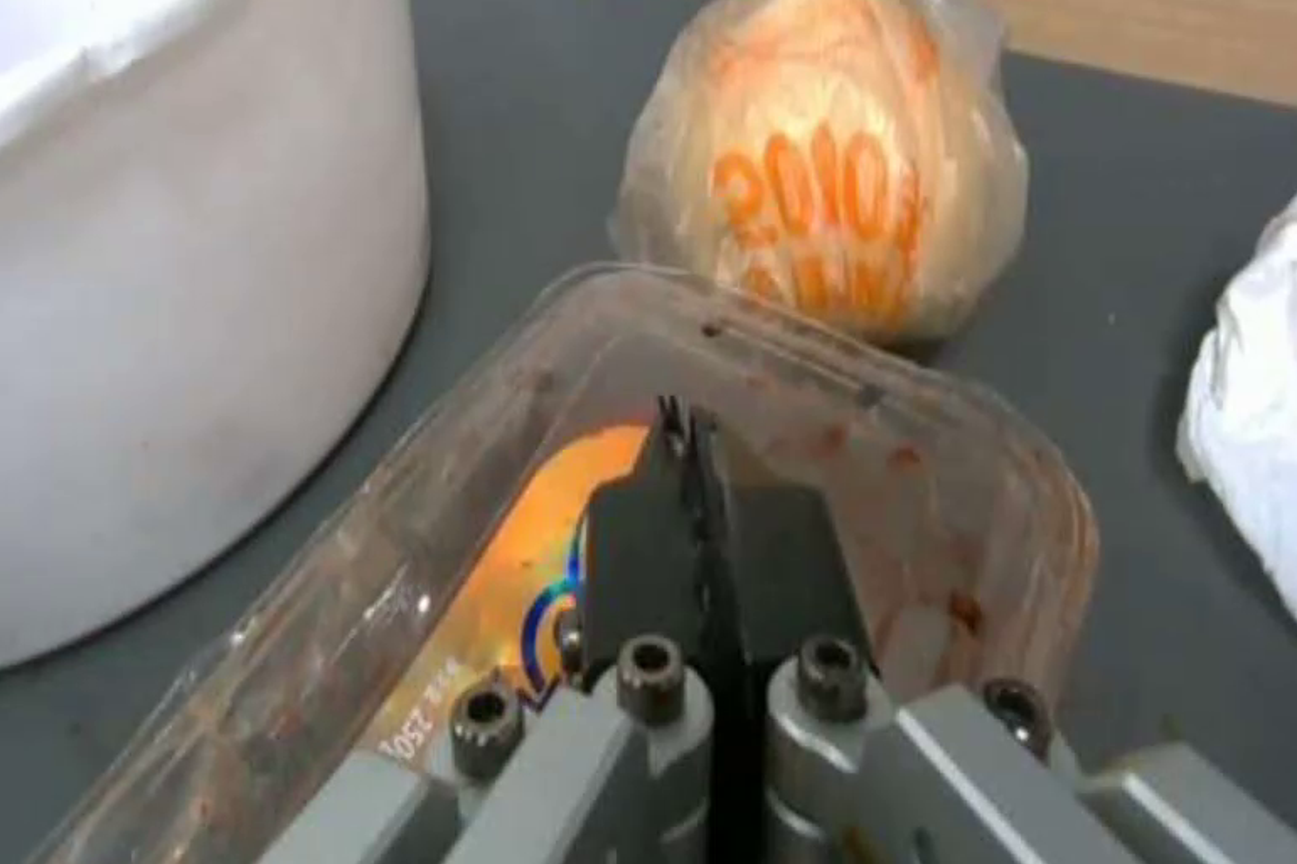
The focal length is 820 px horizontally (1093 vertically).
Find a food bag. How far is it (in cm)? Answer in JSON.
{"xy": [827, 162], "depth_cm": 16.3}
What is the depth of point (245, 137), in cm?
15.0
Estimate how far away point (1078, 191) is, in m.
0.222
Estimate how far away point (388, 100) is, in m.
0.192
